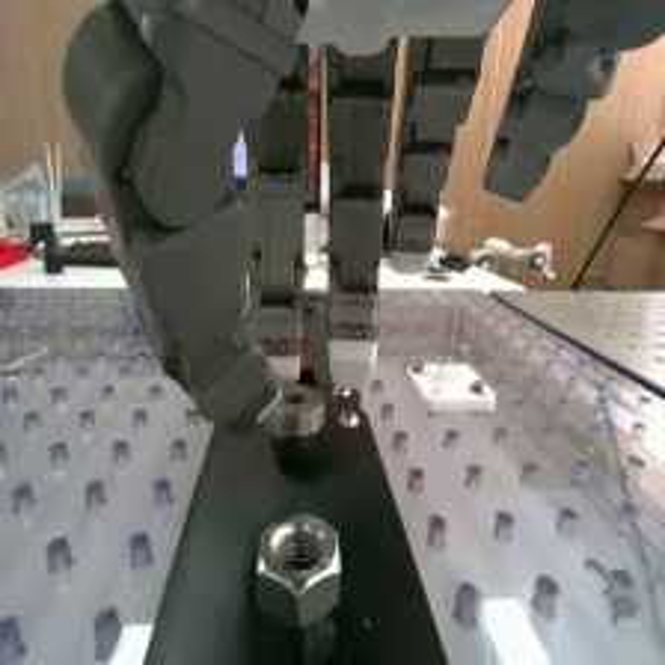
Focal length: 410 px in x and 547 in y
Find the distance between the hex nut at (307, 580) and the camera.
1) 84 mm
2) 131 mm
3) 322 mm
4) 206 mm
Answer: 1
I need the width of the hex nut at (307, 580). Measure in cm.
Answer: 1.8 cm
